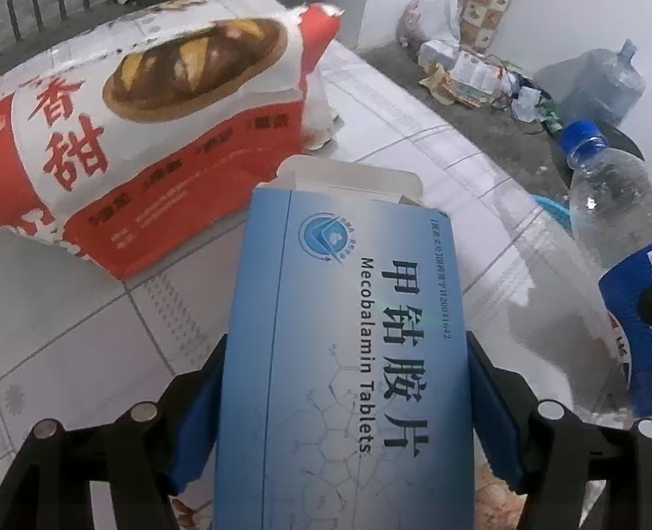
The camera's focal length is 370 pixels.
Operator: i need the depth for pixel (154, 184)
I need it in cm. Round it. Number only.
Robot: 13
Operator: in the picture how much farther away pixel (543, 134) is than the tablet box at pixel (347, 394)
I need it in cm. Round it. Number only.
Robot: 102
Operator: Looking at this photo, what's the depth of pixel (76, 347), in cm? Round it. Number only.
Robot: 14
